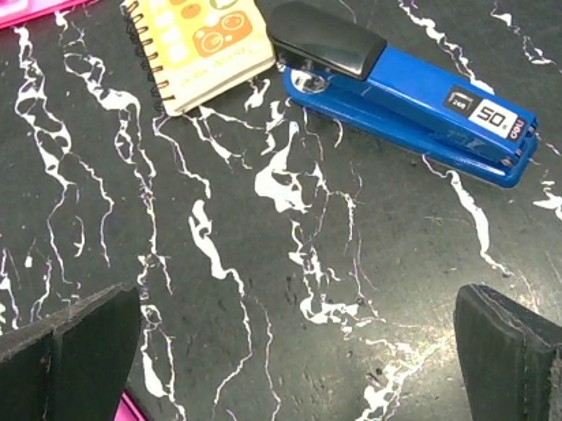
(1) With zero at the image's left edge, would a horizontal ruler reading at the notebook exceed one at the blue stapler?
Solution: No
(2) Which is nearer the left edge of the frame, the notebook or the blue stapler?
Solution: The notebook
